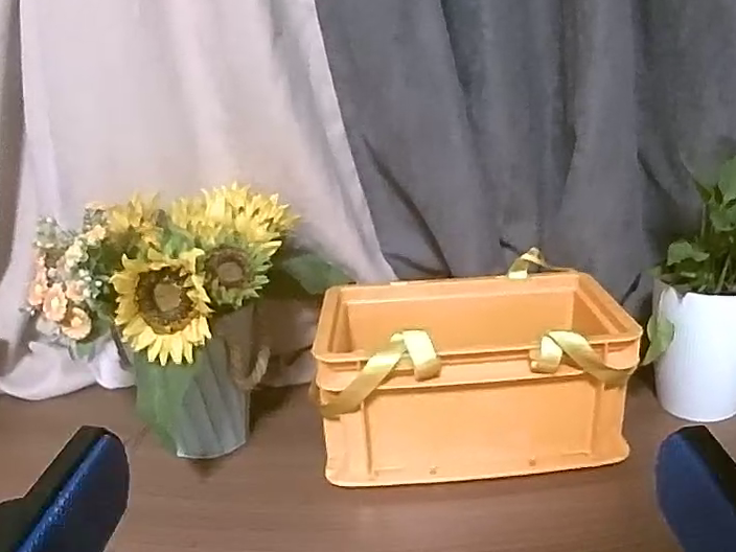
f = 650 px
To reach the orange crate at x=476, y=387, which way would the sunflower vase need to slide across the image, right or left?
right
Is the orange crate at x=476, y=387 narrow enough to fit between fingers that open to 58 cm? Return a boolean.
True
